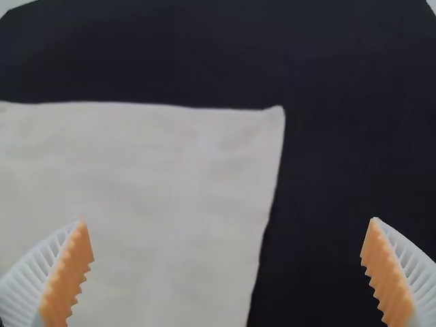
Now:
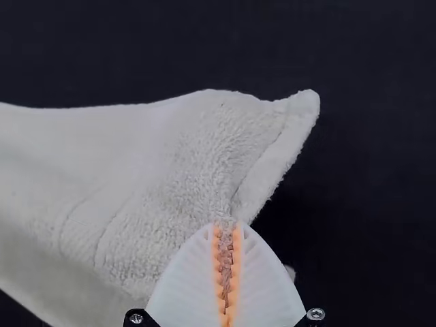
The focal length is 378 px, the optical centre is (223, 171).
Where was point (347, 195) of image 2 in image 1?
[295, 221]
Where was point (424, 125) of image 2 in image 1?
[343, 172]
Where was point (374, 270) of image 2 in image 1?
[321, 263]
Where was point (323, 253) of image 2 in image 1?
[285, 256]
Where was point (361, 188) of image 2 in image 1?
[304, 216]
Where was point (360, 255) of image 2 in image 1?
[310, 255]
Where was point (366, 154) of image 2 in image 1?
[305, 196]
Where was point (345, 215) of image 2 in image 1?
[296, 233]
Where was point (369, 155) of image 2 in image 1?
[307, 196]
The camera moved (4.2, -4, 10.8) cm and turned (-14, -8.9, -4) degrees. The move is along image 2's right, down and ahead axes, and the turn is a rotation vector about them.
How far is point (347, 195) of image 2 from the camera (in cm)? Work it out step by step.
In image 1: (295, 221)
Lens distortion: too large to triangulate
Estimated depth ≈ 19.2 cm
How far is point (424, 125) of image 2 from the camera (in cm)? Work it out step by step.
In image 1: (343, 172)
Lens distortion: too large to triangulate
Estimated depth ≈ 19.5 cm
